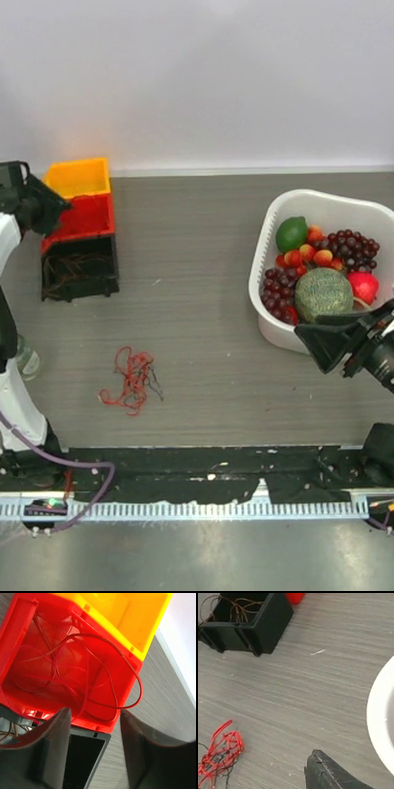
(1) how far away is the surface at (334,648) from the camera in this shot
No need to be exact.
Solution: ~61 centimetres
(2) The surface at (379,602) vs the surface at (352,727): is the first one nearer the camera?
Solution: No
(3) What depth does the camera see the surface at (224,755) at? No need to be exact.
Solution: ~56 centimetres
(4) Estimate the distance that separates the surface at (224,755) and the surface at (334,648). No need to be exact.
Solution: ~24 centimetres
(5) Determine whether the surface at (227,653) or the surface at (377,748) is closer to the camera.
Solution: The surface at (377,748)
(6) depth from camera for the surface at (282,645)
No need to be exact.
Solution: ~66 centimetres
